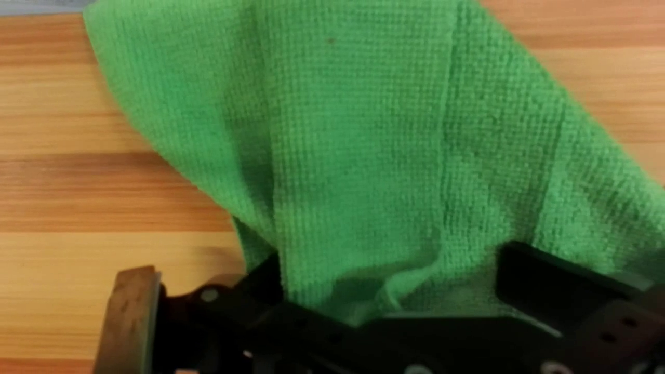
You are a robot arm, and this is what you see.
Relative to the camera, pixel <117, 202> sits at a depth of 0.15 m.
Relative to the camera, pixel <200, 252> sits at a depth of 0.16 m.
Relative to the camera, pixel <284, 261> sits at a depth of 0.12 m.
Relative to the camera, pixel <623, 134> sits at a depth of 0.13 m.
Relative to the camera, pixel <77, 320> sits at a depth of 0.17 m.
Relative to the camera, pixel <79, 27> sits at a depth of 0.13 m.
